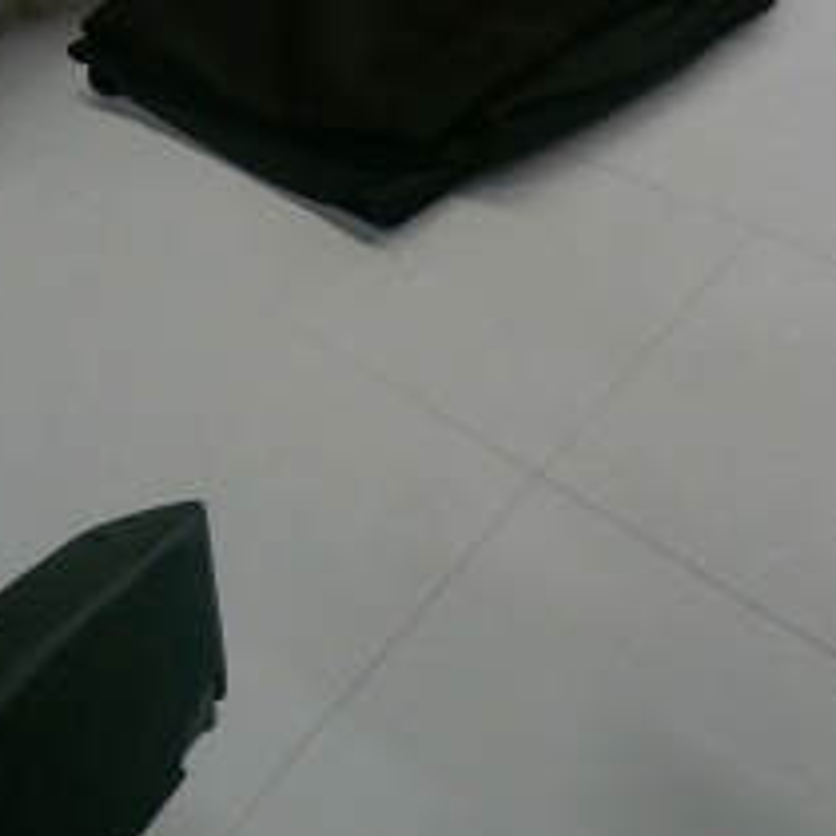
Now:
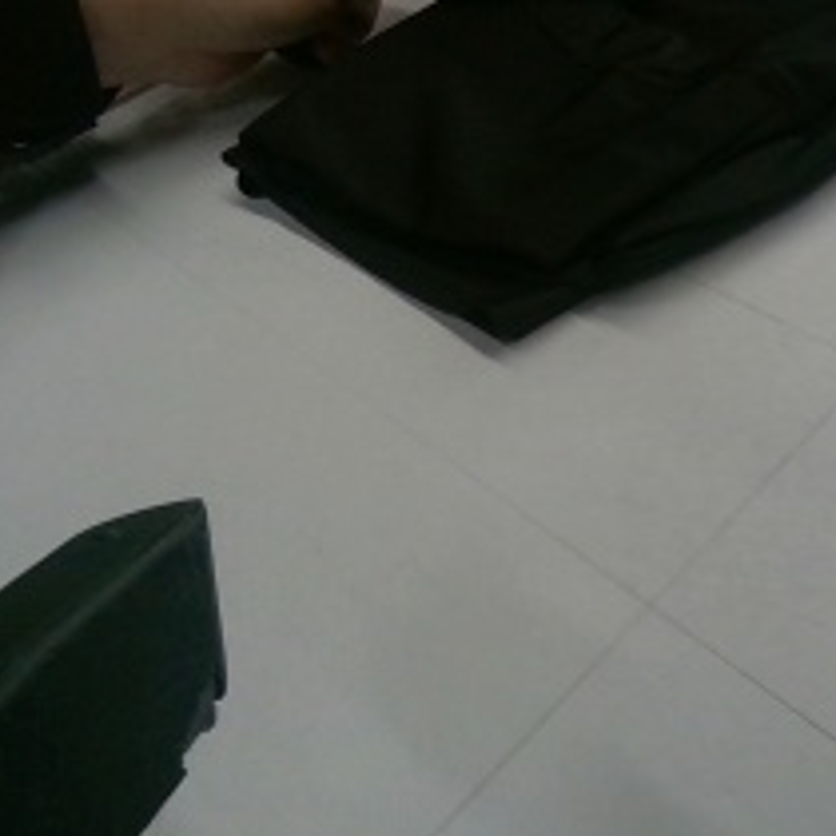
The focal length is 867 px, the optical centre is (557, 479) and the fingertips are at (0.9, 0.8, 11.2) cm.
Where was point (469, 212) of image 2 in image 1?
[338, 95]
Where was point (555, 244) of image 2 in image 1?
[429, 125]
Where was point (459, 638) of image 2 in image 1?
[349, 523]
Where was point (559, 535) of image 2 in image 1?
[445, 415]
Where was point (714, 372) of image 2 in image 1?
[597, 245]
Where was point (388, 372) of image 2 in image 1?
[262, 266]
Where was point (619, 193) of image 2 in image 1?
[492, 66]
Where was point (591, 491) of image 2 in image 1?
[476, 370]
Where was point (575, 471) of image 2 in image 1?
[459, 352]
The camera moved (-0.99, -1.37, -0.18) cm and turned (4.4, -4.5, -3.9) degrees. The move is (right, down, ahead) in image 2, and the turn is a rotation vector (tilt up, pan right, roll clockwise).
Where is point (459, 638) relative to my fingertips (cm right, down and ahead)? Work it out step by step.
In image 1: (349, 523)
Lens distortion: small
With the camera's turn undone = (349, 523) rotated by (-4.4, 4.5, 3.9) degrees = (414, 577)
Parallax in y = 577 - 638 = -61 px
Pixels from centre = 577 - 479 = 98 px
Depth = (focal length * move down - pixels from centre * move ahead) / parallax = (867 * (-1.37) - 98 * (-0.18)) / (-61) = (-1187.79 - (-17.64)) / (-61) = -1170.15 / (-61) = 19.2 cm
Right of the camera = (x - centre x) * depth / focal length = (459 - 557) * 19.2 / 867 = -2.2 cm
Down from the camera = (y - centre y) * depth / focal length = (638 - 479) * 19.2 / 867 = 3.5 cm
From the fingertips = (right, down, depth) - fingertips = (-2.2, 3.5, 19.2) - (0.9, 0.8, 11.2) = (-3.1, 2.7, 8.0) cm
Between the fingers? no
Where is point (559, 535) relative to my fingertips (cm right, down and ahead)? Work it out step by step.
In image 1: (445, 415)
Lens distortion: small
With the camera's turn undone = (445, 415) rotated by (-4.4, 4.5, 3.9) degrees = (516, 477)
Parallax in y = 477 - 535 = -58 px
Pixels from centre = 477 - 479 = -2 px
Depth = (focal length * move down - pixels from centre * move ahead) / parallax = (867 * (-1.37) - (-2) * (-0.18)) / (-58) = (-1187.79 - 0.36) / (-58) = -1188.15 / (-58) = 20.5 cm
Right of the camera = (x - centre x) * depth / focal length = (559 - 557) * 20.5 / 867 = 0.0 cm
Down from the camera = (y - centre y) * depth / focal length = (535 - 479) * 20.5 / 867 = 1.3 cm
From the fingertips = (right, down, depth) - fingertips = (0.0, 1.3, 20.5) - (0.9, 0.8, 11.2) = (-0.9, 0.5, 9.3) cm
Between the fingers? no
